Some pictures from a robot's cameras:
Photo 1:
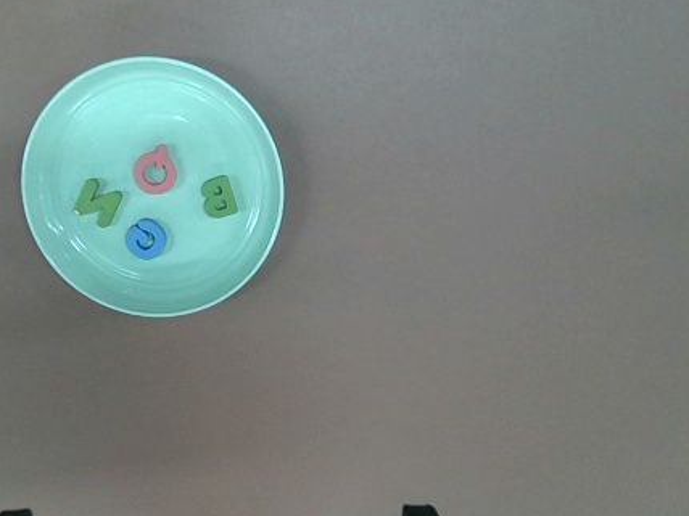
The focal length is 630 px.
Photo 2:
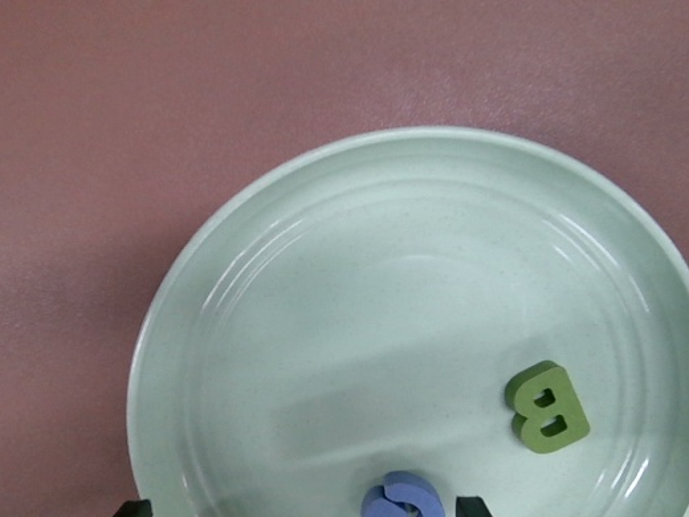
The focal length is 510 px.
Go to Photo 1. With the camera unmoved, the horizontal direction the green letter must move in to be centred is right.
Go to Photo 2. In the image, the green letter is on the right.
